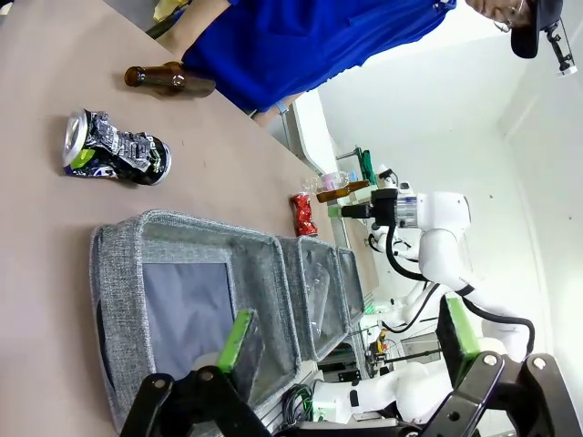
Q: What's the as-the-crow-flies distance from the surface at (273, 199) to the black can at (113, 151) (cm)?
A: 50.6
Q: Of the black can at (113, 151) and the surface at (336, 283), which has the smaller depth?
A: black can at (113, 151)
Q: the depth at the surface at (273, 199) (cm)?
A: 77.6
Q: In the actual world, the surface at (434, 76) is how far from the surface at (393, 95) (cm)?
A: 44.6
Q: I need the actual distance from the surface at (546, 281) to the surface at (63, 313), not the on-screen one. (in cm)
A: 391.2
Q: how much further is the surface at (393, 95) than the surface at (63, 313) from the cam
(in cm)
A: 256.0
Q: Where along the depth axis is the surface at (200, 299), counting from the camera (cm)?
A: 42.0
